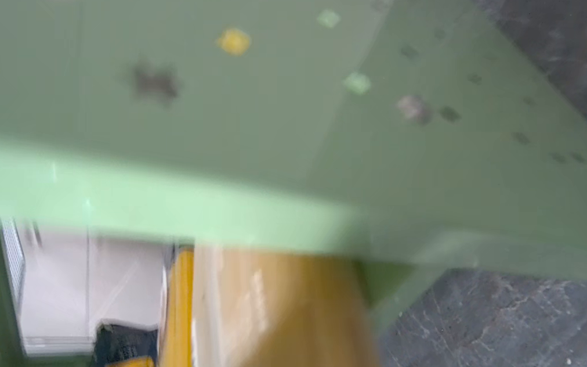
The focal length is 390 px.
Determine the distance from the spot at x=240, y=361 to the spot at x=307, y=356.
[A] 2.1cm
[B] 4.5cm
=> A
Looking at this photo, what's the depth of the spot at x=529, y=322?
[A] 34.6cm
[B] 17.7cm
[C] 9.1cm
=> B
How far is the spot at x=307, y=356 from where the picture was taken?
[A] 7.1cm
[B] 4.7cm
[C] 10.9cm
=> A
